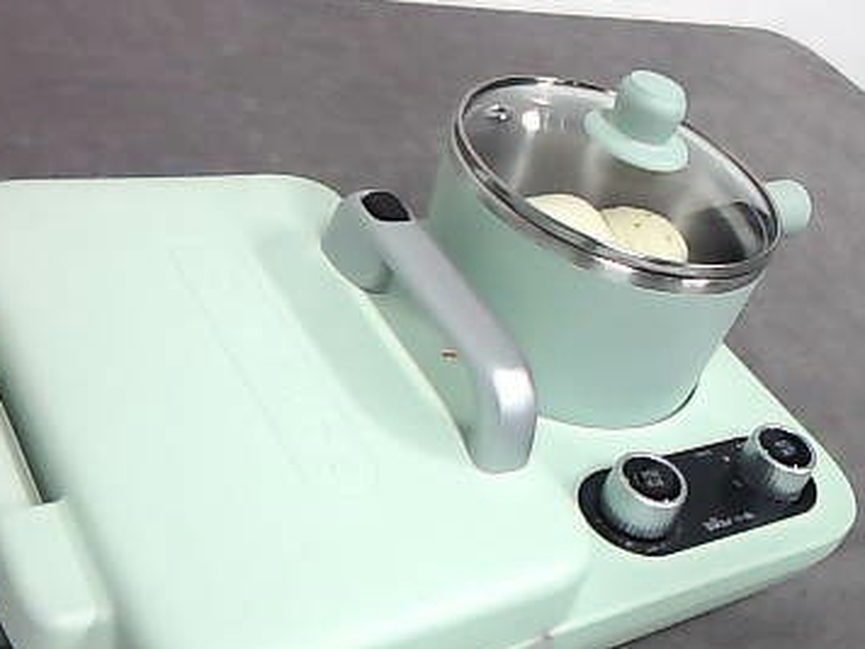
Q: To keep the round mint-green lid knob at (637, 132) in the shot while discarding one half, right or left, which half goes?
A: left
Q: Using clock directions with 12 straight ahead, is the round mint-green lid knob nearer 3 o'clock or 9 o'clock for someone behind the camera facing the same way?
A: 3 o'clock
